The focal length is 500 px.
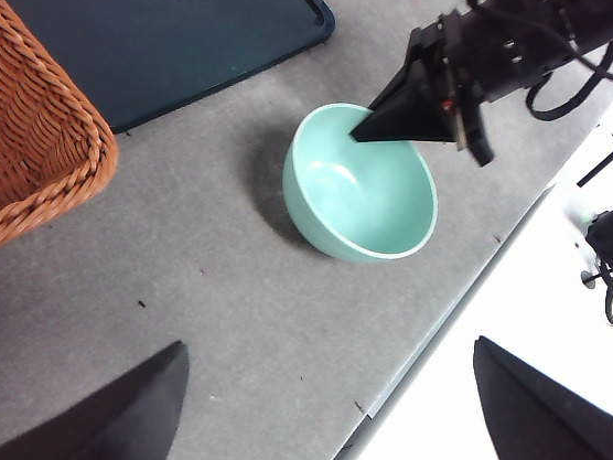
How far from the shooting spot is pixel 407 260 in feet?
1.35

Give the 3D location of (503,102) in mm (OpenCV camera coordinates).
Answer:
(222, -145, 557)

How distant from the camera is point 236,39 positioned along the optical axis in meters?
0.43

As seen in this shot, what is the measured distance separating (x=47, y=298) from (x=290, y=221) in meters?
0.17

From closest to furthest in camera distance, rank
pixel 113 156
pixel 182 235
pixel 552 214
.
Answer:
1. pixel 113 156
2. pixel 182 235
3. pixel 552 214

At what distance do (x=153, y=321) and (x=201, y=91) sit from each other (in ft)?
0.59

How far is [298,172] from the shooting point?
0.33 m

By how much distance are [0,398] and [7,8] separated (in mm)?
212

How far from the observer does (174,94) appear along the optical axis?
1.252 feet

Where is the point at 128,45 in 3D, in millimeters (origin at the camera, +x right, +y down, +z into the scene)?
(-132, -137, 382)

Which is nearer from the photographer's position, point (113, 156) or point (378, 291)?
point (113, 156)

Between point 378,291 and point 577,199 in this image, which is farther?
point 577,199

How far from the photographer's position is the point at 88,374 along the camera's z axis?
0.940ft

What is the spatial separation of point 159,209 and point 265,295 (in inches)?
3.61

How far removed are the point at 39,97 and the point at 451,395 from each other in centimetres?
33.6

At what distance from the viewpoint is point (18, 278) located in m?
0.29

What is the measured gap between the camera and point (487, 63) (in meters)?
0.32

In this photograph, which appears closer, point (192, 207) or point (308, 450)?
point (308, 450)

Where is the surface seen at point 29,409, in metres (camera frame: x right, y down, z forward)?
(-0.144, 0.094, 0.269)

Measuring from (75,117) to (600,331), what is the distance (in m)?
0.47

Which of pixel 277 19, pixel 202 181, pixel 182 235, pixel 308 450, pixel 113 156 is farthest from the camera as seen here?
pixel 277 19

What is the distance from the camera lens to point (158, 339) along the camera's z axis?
30.8 centimetres

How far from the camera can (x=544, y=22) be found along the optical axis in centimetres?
29.2
